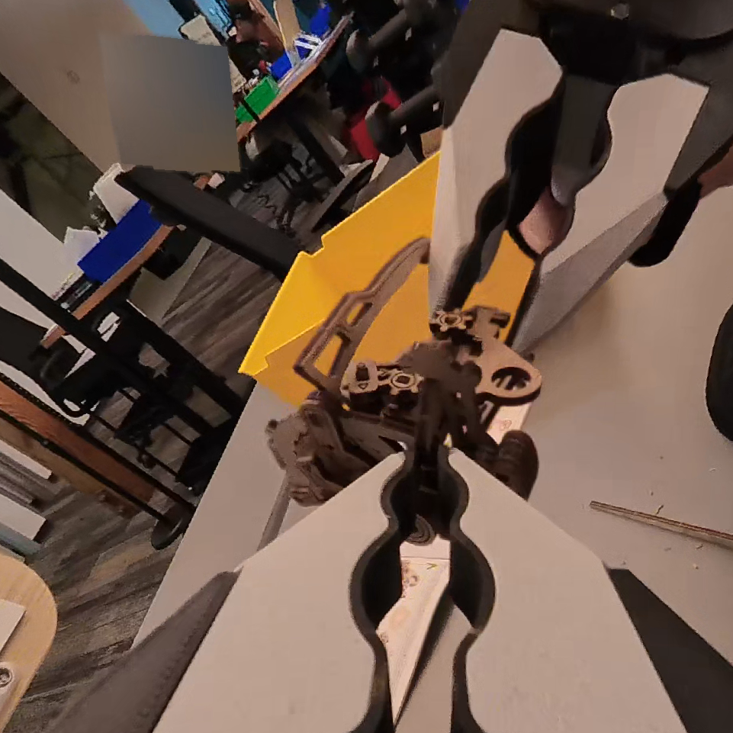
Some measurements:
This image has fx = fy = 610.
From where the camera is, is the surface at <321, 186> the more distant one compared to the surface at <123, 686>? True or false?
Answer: True.
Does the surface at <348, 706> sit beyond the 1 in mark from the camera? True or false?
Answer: True.
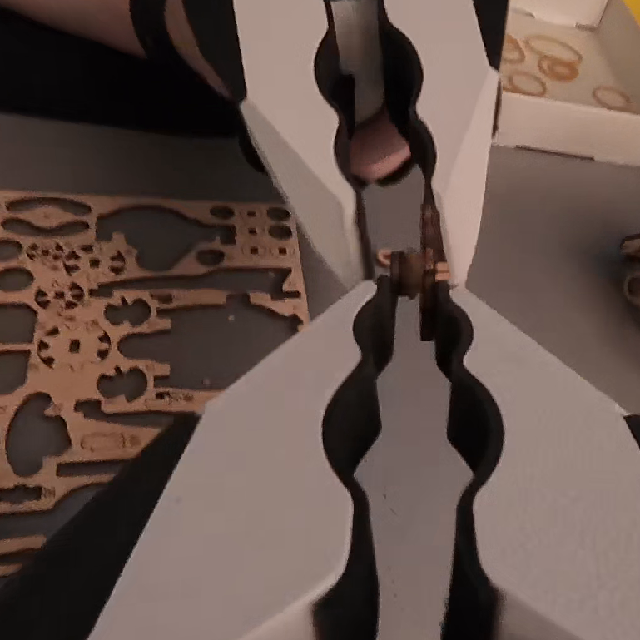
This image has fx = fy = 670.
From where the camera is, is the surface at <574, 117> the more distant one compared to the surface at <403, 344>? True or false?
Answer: True.
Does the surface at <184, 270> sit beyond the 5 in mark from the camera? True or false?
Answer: True.
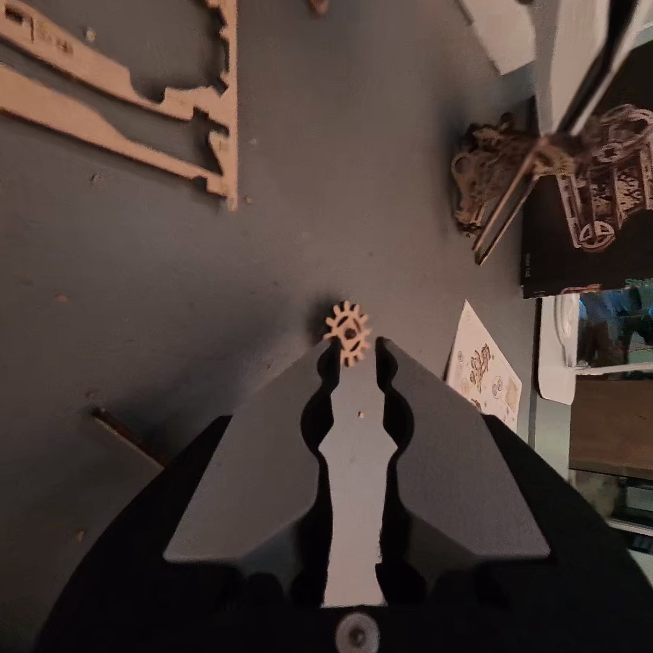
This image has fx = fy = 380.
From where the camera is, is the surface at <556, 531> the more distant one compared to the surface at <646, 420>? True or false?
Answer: False.
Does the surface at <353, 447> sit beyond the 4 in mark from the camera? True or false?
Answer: True.
